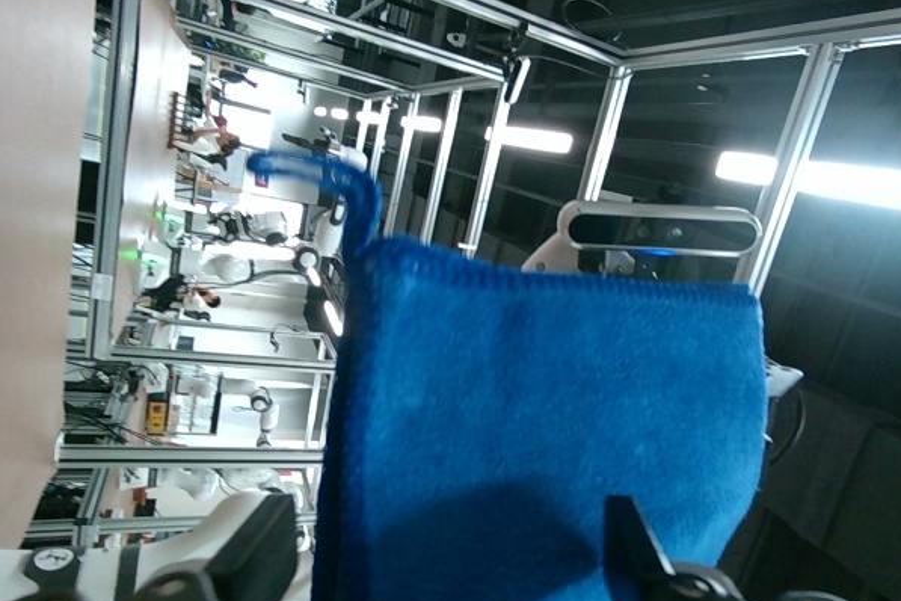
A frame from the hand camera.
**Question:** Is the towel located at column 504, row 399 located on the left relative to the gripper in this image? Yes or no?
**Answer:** No

